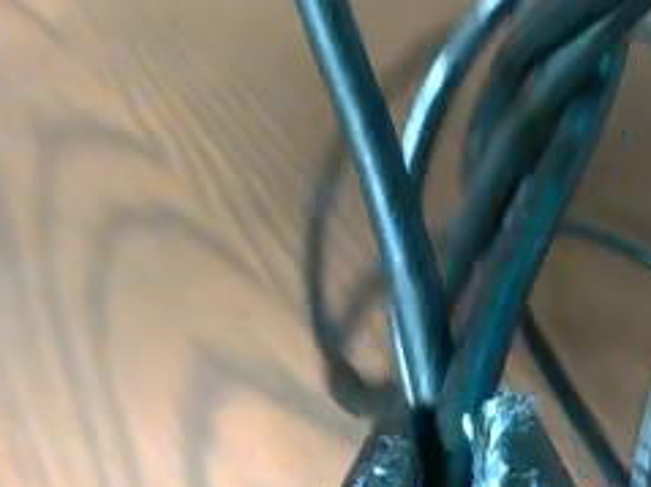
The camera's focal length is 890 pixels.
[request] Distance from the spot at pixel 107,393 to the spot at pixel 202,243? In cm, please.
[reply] 7 centimeters
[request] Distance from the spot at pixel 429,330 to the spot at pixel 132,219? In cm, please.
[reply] 34 centimeters
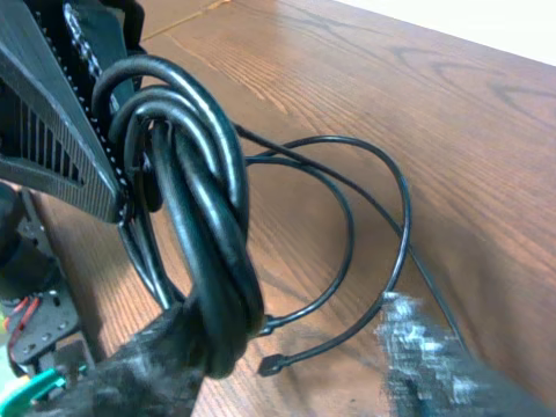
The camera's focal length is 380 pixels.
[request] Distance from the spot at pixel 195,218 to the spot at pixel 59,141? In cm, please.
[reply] 6 centimeters
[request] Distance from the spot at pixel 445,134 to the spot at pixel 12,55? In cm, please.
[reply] 51 centimeters
